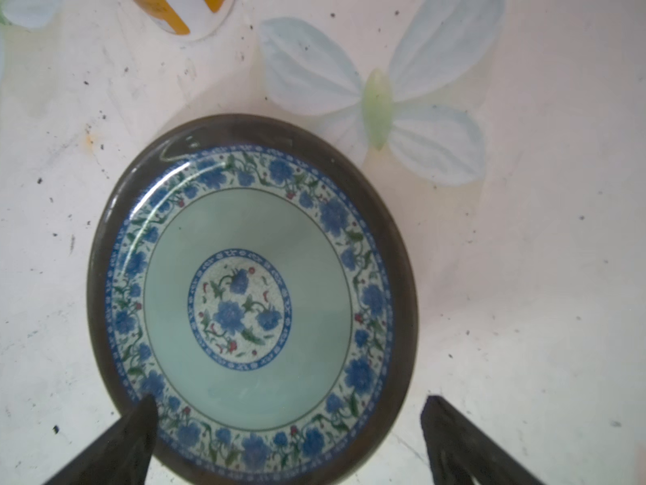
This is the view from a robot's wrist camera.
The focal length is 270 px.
(1) If I drew a straight line from the surface at 305,384 to the surface at 327,296, how long would it be? Reply in plain English.
Solution: The actual distance between the surface at 305,384 and the surface at 327,296 is close to 3.8 cm.
(2) Can you tell how far the surface at 132,175 is from the camera? Reply in plain English.
Solution: The scene depth at the surface at 132,175 is 11.8 cm.
(3) Work out which of the surface at 137,130 and the surface at 305,384 is closer to the camera. Reply in plain English.
Solution: Measured from the camera, the closer of the surface at 137,130 and the surface at 305,384 is the surface at 305,384.
